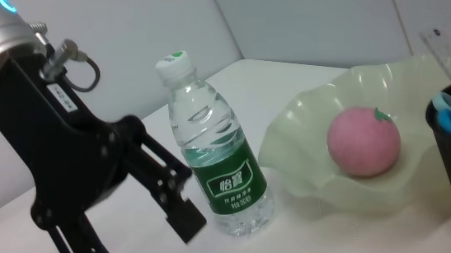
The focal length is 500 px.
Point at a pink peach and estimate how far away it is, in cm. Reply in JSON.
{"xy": [363, 140], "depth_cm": 43.8}
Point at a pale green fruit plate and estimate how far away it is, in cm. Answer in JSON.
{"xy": [312, 119], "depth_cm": 53.0}
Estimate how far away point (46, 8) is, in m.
0.808
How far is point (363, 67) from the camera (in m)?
0.546
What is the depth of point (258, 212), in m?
0.453
